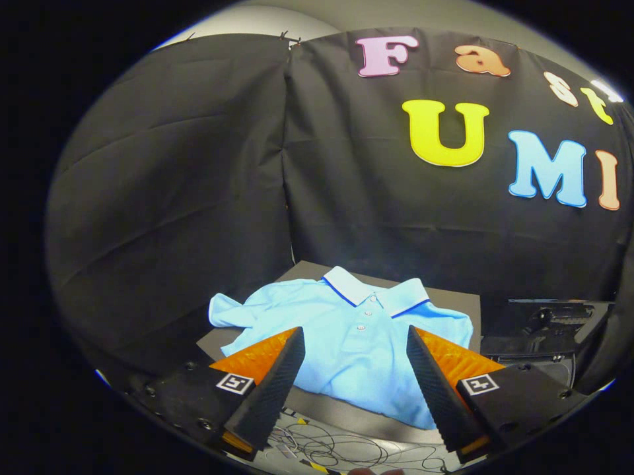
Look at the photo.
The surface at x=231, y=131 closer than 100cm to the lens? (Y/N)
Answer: Y
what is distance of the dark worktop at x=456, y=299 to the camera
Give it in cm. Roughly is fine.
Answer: 29cm or so.
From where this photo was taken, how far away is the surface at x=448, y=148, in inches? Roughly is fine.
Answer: 24in, roughly.
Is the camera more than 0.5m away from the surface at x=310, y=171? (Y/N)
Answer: Y
